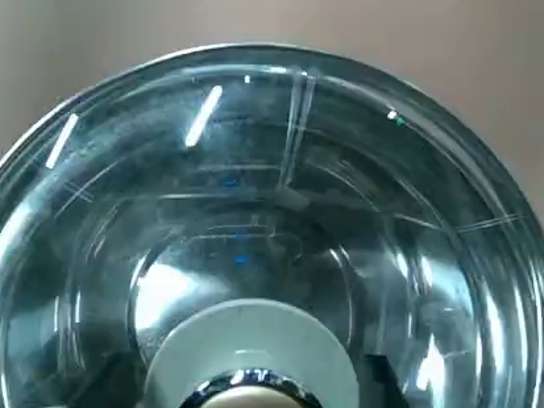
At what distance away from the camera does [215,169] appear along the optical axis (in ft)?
0.669

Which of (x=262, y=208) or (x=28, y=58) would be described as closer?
(x=262, y=208)

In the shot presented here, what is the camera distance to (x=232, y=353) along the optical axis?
0.453ft

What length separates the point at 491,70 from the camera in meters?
0.333

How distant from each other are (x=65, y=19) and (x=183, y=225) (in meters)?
0.190

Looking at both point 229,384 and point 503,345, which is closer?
point 229,384

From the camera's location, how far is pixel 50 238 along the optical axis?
20.2 centimetres

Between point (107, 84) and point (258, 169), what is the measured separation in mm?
65

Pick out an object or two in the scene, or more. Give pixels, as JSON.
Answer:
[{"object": "glass lid", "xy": [249, 187]}]

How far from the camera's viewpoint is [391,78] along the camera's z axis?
19.2 cm

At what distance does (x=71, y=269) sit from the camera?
20.6cm

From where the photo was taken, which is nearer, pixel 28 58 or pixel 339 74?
pixel 339 74

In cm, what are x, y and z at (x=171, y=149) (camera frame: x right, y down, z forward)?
(-3.9, -2.1, 20.0)

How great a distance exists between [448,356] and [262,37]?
221mm

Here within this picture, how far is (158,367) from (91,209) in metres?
0.084

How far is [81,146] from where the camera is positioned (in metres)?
0.194

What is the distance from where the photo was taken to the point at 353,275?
0.212 m

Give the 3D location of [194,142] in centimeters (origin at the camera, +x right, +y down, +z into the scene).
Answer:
(-3.0, -2.4, 19.9)
